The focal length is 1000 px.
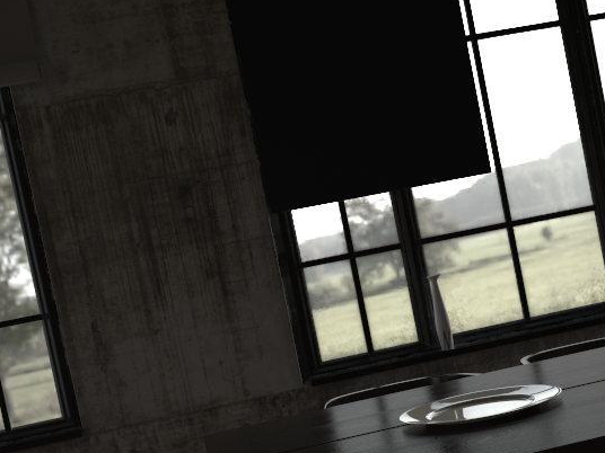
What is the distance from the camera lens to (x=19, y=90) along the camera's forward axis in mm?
5124

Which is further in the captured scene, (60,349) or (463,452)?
(60,349)

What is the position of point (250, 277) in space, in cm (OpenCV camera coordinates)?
(-27, 27, 519)

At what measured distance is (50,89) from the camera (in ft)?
16.9

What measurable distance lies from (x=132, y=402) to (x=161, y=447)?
28 cm

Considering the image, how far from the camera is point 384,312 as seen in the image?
5.36 m

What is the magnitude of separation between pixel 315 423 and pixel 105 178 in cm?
207

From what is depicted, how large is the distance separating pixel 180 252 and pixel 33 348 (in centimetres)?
90

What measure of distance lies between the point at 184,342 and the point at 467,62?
2.12 metres

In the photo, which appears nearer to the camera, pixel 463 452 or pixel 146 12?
pixel 463 452

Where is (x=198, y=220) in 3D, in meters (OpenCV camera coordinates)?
(-0.53, -0.03, 5.18)

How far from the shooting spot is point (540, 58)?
18.3 ft

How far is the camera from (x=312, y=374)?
5.26 meters

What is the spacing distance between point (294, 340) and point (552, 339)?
4.61ft

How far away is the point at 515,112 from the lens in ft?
18.1

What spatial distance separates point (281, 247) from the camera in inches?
209

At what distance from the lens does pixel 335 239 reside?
5360mm

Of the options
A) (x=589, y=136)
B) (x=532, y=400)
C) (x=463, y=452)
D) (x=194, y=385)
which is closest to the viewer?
(x=463, y=452)

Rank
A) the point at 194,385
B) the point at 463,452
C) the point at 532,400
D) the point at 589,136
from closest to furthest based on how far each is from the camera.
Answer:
the point at 463,452, the point at 532,400, the point at 194,385, the point at 589,136

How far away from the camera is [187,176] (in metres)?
5.19

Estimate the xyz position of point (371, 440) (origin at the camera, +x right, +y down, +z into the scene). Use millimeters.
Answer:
(214, 661, 3045)

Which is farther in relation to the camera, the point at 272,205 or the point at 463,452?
the point at 272,205

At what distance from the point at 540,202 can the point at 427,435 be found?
9.35 ft
